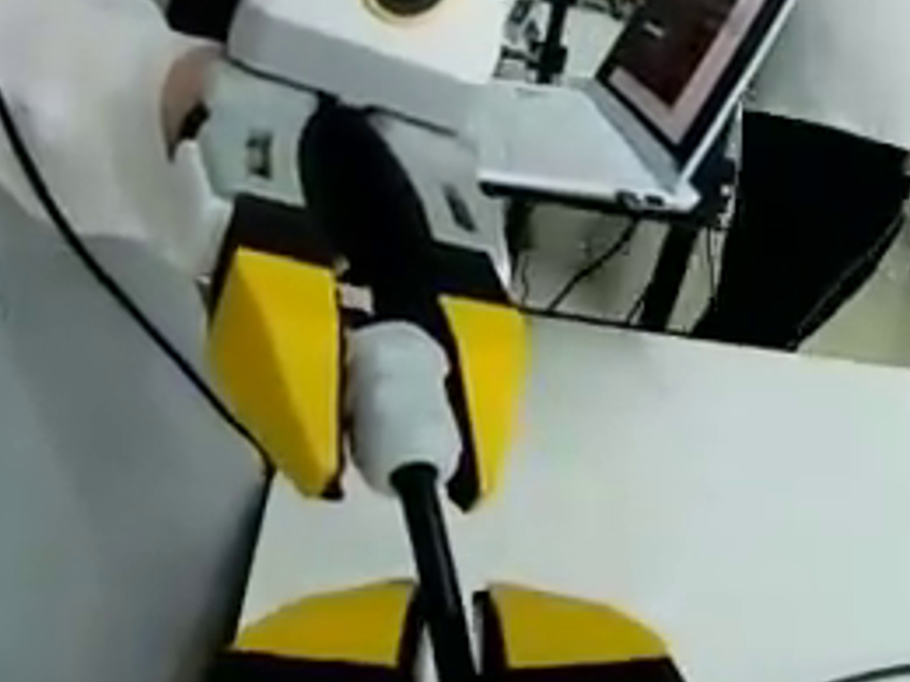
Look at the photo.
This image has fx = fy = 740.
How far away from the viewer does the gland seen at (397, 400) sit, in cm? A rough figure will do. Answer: roughly 13 cm
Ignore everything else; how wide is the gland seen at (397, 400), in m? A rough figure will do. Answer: roughly 0.02 m
